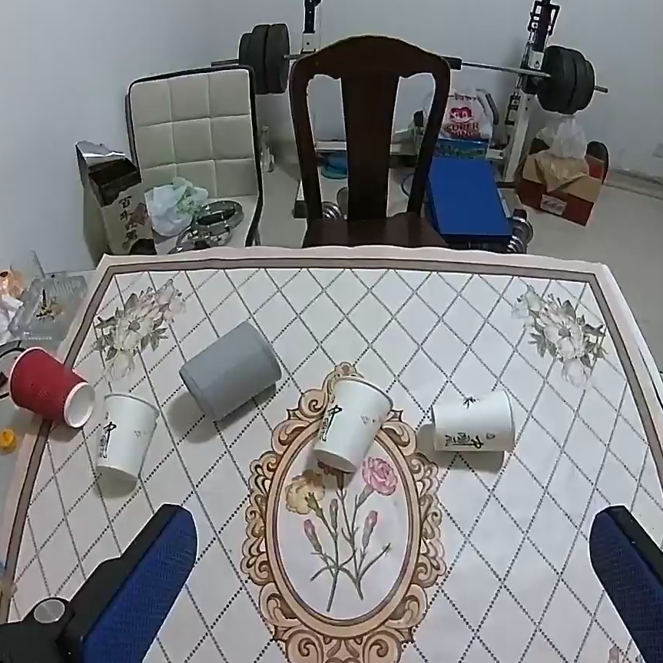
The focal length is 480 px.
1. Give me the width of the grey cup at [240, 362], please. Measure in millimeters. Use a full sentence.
The real-world width of the grey cup at [240, 362] is close to 108 mm.
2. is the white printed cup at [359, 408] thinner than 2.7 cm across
no
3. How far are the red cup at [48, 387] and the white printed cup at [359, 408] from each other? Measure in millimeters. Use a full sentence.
As the crow flies, the red cup at [48, 387] to the white printed cup at [359, 408] is 406 mm.
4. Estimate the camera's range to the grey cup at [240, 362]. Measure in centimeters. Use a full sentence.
The grey cup at [240, 362] has a depth from the camera of 53.1 cm.
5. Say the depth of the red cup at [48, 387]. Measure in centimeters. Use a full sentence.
The red cup at [48, 387] lies at roughly 49.2 cm from the camera.
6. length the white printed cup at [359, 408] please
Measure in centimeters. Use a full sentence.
The actual length of the white printed cup at [359, 408] is close to 10.2 cm.
